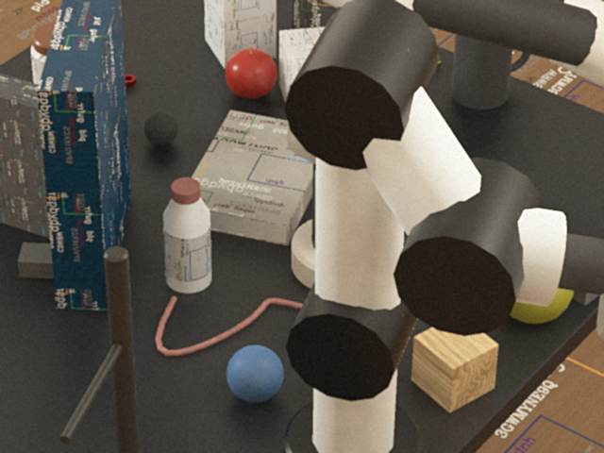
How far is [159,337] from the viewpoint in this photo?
204.7cm

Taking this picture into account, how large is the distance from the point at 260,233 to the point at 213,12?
376 mm

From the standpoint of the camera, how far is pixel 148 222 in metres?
2.21

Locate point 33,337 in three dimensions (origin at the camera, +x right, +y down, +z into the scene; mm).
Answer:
(-278, 115, 2052)

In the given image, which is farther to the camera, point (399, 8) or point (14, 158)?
point (14, 158)

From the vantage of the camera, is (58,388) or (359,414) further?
(58,388)

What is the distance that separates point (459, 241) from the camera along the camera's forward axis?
155.1 centimetres

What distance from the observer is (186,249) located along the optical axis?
207.3 cm

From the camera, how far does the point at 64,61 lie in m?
1.95

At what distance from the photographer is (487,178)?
5.285ft

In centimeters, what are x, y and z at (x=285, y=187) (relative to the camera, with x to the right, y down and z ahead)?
(-1.8, -4.4, 221.1)

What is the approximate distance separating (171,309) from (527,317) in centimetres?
37.2

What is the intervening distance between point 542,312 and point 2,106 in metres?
0.61

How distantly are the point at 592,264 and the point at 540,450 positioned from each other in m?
1.26

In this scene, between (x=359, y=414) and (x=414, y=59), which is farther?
(x=359, y=414)

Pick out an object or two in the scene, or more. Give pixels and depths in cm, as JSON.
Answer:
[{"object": "bottle", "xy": [187, 238], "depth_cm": 206.4}, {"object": "block", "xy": [35, 260], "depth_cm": 211.6}]

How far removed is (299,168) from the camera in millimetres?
2239

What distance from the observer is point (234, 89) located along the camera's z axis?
2.37 metres
